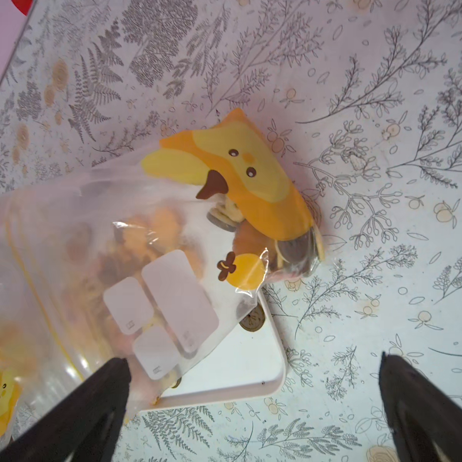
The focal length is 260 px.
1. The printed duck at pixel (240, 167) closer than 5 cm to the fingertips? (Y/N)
N
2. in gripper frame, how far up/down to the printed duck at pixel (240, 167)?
up 3.9 cm
